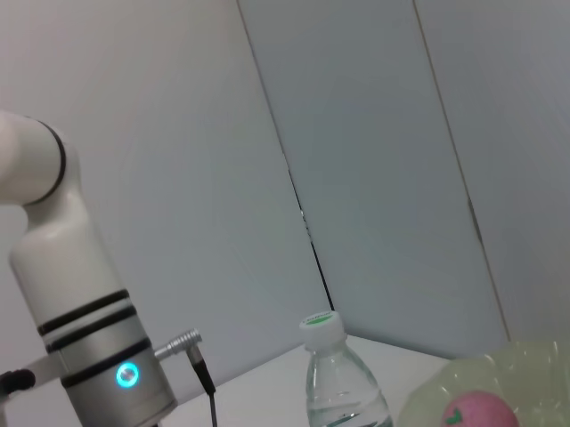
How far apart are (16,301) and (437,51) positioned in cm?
62.1

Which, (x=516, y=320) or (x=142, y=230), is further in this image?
(x=142, y=230)

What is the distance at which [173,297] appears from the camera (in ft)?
2.72

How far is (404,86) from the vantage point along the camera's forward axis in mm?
607

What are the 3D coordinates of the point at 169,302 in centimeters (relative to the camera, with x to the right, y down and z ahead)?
(-18.6, 13.5, 82.6)

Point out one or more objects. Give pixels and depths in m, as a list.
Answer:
- bottle (343, 383): 0.398 m

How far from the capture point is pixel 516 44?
471 millimetres

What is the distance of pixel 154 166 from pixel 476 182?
48.0 cm

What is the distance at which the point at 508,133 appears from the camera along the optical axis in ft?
1.66

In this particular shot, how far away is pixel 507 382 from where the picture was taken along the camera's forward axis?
52.7 centimetres

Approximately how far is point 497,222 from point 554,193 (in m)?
0.08

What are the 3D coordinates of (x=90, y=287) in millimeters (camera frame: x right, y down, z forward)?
(-127, 46, 343)

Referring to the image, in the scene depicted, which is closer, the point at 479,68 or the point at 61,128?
the point at 479,68

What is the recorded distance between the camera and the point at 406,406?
1.602ft

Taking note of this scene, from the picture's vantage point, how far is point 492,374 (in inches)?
21.01

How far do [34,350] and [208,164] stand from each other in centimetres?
36.3

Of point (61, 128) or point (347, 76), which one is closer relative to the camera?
point (347, 76)

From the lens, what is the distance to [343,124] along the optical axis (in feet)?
2.41
